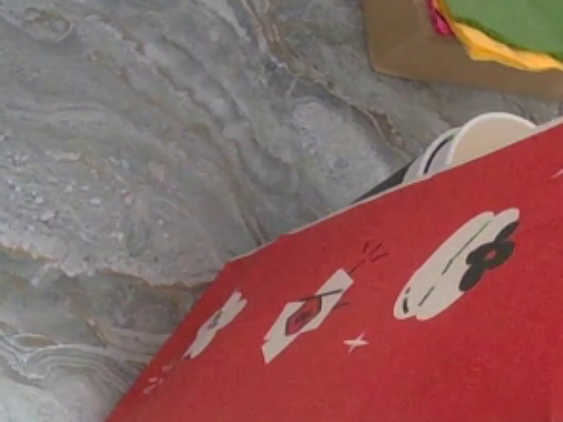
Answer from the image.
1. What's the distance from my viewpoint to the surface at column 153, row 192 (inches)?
14.7 in.
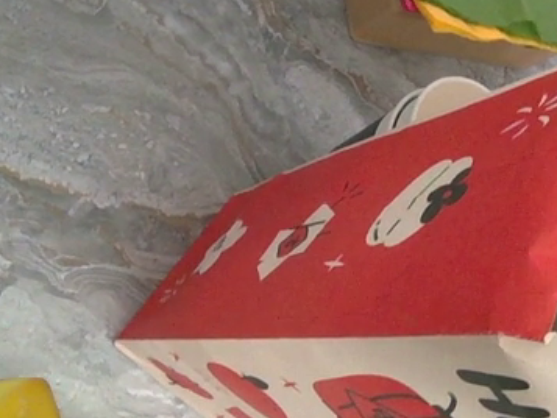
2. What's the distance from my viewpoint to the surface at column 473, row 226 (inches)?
5.6 in.
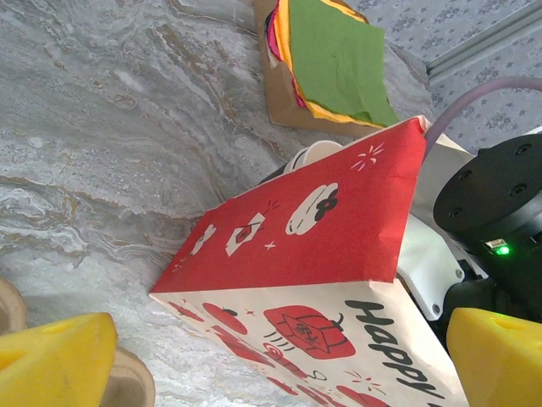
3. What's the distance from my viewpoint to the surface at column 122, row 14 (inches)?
14.5 in.
